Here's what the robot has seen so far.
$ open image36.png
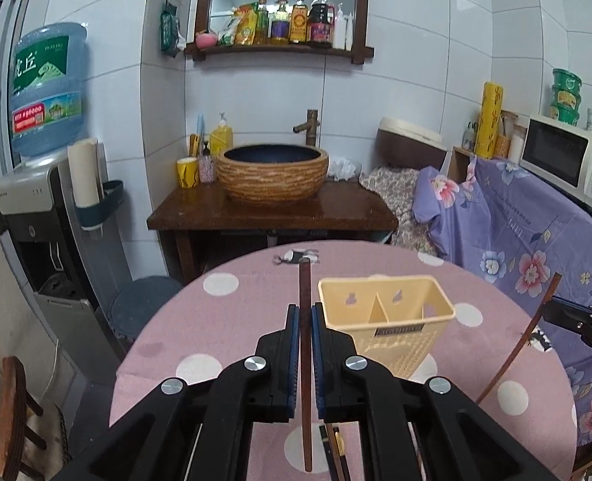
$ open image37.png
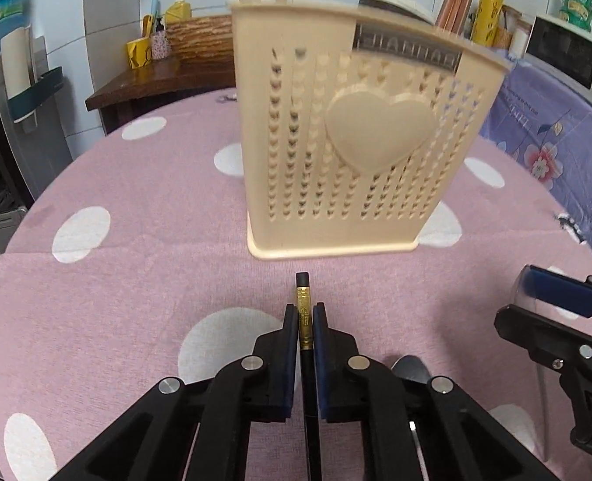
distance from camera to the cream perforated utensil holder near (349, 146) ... 0.122m
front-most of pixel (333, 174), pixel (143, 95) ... pixel (333, 174)
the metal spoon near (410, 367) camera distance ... 0.118m
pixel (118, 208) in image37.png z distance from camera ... 0.210m
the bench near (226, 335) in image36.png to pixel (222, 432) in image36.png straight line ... 0.376m
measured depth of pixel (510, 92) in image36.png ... 0.824m
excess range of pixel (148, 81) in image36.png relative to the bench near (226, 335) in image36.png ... 0.234m
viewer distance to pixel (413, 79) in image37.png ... 0.094m
